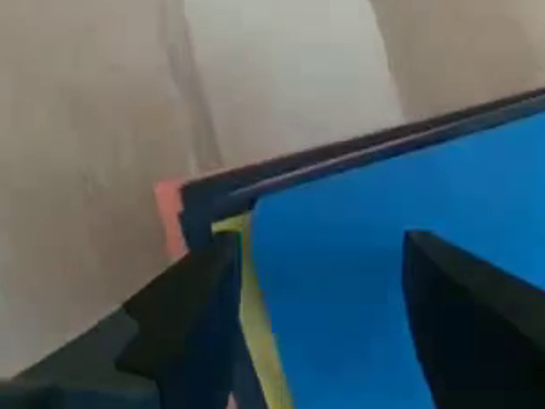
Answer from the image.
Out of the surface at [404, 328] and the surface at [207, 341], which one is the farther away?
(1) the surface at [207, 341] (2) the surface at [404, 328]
(2) the surface at [404, 328]
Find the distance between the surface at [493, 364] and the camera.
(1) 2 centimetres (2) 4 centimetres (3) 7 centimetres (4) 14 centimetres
(3) 7 centimetres
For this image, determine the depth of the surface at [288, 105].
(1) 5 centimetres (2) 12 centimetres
(2) 12 centimetres
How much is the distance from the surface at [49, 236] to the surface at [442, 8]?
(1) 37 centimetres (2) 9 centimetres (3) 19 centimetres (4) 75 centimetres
(2) 9 centimetres
